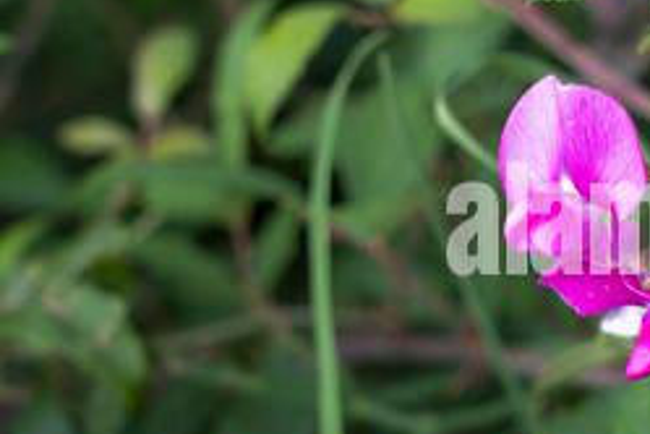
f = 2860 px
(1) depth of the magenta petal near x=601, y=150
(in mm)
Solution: 471 mm
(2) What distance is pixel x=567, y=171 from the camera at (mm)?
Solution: 472 mm
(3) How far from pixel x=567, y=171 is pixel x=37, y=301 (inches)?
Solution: 10.6 in
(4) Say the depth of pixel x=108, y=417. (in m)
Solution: 0.703 m
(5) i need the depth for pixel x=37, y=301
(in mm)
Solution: 704 mm
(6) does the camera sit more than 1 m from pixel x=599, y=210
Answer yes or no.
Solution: no
